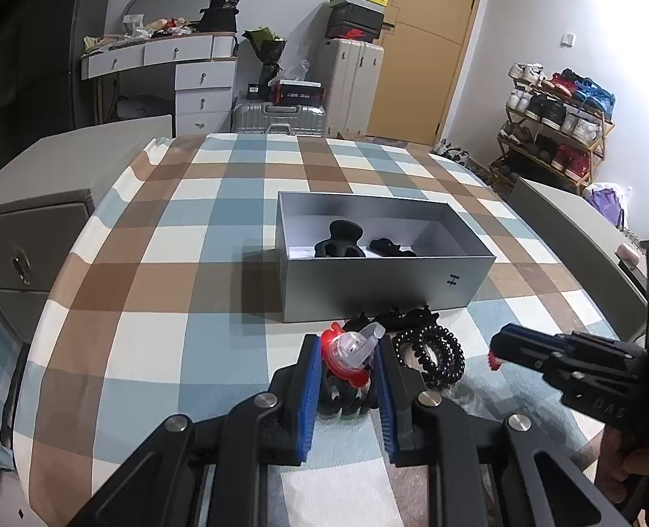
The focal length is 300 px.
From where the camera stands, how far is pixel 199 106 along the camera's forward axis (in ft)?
4.604

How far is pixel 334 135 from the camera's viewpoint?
1.669 m

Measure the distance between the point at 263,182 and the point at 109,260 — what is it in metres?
0.240

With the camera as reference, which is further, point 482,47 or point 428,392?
point 482,47

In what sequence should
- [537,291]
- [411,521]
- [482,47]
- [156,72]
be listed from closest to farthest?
1. [411,521]
2. [537,291]
3. [156,72]
4. [482,47]

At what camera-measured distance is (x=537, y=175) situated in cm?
133.5

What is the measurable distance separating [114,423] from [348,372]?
0.536ft

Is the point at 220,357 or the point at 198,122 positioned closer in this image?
the point at 220,357

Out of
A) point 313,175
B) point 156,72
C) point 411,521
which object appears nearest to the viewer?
point 411,521

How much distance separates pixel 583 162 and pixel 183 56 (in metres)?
2.145

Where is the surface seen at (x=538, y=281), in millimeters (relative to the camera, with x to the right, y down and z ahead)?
(289, 23, 326)

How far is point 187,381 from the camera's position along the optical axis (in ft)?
0.580

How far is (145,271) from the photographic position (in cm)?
24.7

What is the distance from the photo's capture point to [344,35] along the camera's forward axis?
1.370m

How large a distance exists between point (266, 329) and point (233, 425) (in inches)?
6.18

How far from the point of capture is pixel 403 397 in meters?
0.077

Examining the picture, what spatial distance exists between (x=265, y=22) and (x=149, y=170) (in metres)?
1.832

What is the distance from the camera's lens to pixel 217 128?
1519 mm

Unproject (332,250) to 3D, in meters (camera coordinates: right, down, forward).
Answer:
(0.007, -0.011, 0.265)

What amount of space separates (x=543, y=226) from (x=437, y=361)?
0.476 meters

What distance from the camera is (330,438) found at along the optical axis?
0.534 feet

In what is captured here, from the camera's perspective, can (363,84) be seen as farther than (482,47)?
No

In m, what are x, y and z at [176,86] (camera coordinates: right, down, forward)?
(-0.835, -0.972, 1.273)
